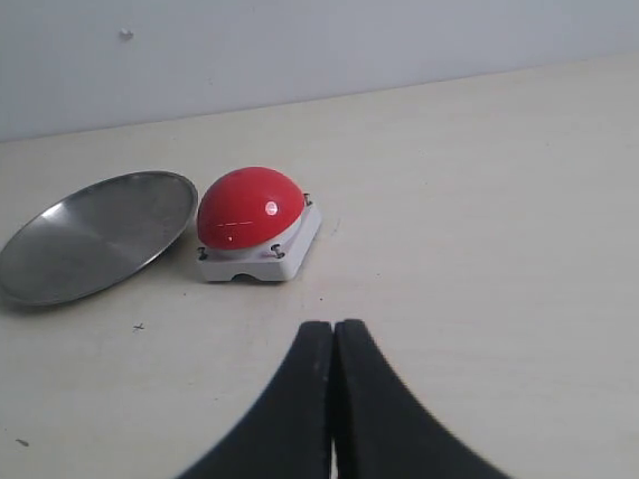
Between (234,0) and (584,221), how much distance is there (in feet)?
1.58

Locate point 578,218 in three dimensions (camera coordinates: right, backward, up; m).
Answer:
(0.197, -0.420, 0.016)

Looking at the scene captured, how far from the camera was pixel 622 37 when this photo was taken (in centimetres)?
59.8

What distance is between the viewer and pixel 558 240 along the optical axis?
40.7 centimetres

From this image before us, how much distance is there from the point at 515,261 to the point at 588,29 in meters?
0.35

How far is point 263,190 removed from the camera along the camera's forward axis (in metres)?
0.44

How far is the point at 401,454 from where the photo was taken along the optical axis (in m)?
0.07

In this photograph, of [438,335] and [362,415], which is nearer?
[362,415]

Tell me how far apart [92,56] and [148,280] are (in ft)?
1.39

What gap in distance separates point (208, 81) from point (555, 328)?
0.57 m

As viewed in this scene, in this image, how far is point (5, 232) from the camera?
64.5 centimetres

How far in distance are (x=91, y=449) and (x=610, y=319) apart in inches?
13.25

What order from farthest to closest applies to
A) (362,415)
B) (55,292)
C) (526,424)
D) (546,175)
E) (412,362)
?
(55,292), (546,175), (412,362), (526,424), (362,415)

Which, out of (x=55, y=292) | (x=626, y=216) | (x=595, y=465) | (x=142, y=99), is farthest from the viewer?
(x=142, y=99)

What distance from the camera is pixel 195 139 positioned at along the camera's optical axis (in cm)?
72.4

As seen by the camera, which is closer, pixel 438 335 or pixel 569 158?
pixel 438 335

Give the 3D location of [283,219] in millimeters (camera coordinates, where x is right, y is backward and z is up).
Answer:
(-28, -438, 16)

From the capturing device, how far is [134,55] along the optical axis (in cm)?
74.7

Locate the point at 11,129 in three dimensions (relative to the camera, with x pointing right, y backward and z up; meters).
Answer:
(-0.490, -0.885, 0.176)

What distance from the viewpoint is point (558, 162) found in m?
0.48

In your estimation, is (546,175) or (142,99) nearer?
(546,175)

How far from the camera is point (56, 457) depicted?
37.0 cm
